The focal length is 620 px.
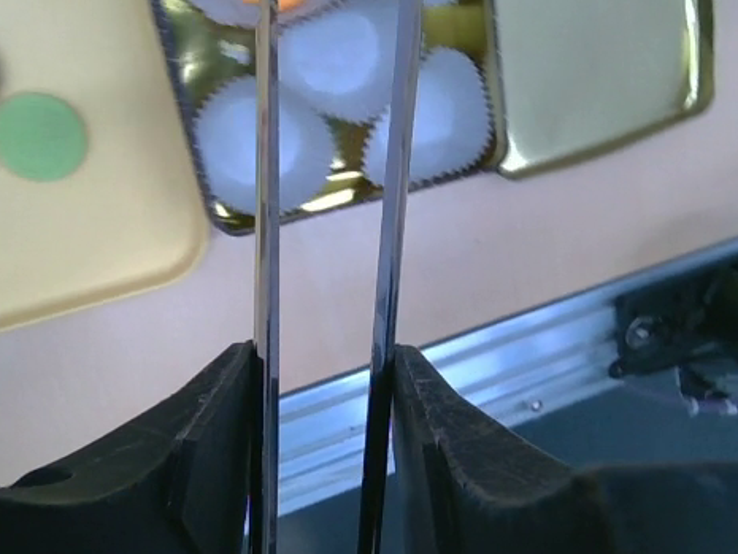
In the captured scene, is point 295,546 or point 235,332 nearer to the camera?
point 235,332

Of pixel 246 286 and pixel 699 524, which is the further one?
pixel 246 286

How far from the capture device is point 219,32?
306 millimetres

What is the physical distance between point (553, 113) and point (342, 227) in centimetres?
15.9

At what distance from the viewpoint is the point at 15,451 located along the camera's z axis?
1.180 feet

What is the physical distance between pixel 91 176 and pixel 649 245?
0.39 m

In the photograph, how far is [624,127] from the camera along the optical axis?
1.424 feet

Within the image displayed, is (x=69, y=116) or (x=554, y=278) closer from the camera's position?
(x=69, y=116)

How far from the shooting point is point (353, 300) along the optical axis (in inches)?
15.99

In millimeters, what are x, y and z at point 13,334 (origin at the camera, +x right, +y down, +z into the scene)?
(-200, 32, 340)

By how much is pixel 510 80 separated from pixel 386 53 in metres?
0.10

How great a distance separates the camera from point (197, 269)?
0.37 meters

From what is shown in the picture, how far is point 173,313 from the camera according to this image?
1.208 feet

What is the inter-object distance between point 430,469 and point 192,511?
0.03 meters

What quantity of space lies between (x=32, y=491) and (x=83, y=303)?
31.1 centimetres

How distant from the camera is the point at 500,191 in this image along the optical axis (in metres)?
0.42

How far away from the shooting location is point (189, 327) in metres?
0.37

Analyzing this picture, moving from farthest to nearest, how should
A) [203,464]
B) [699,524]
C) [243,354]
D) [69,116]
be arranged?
[69,116] → [243,354] → [203,464] → [699,524]

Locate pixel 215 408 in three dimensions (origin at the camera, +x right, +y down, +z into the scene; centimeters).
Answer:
(-2.5, 2.1, 10.0)

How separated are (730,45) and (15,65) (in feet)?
1.51

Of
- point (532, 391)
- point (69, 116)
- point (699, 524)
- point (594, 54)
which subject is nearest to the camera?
point (699, 524)

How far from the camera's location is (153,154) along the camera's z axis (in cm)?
33.7

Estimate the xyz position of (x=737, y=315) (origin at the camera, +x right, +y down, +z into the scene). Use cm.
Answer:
(27.0, 2.8, 46.1)
